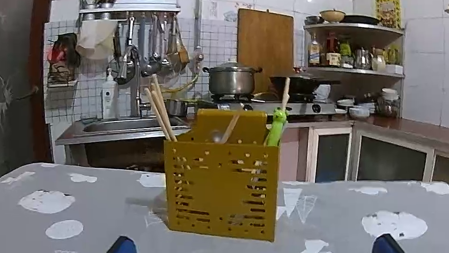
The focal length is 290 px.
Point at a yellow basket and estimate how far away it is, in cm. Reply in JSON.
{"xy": [222, 190], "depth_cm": 37.3}
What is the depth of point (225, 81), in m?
1.444
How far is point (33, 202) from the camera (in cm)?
41.1
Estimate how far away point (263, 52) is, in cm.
187.3
